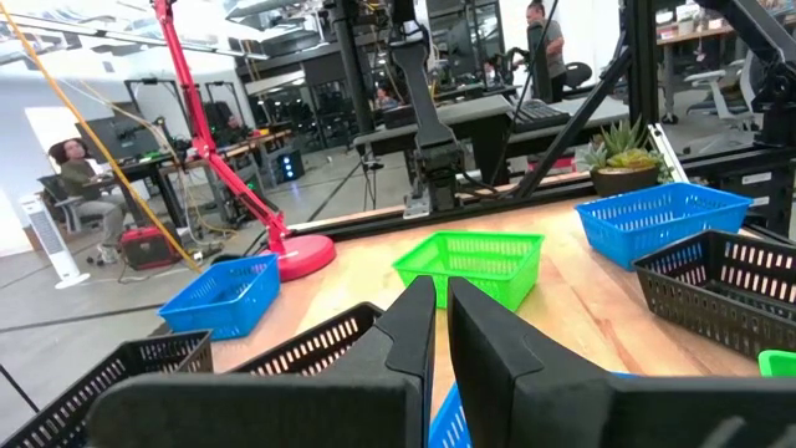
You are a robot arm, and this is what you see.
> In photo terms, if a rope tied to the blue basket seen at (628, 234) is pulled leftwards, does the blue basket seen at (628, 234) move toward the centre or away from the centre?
toward the centre
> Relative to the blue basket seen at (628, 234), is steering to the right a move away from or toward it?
toward
